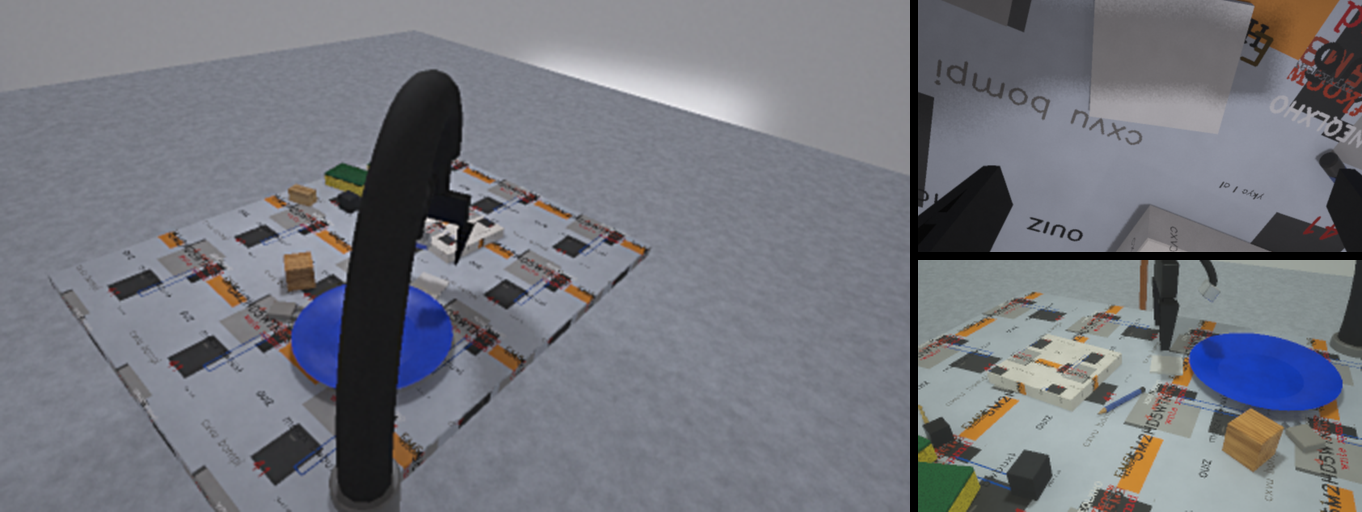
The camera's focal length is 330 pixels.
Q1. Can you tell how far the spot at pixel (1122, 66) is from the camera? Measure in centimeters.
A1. 14.1 cm.

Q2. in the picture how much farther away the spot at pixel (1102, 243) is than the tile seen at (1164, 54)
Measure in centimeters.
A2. 7.4 cm.

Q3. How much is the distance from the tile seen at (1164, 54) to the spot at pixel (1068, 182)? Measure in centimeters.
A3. 9.1 cm.

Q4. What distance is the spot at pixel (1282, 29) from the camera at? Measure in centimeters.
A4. 13.0 cm.

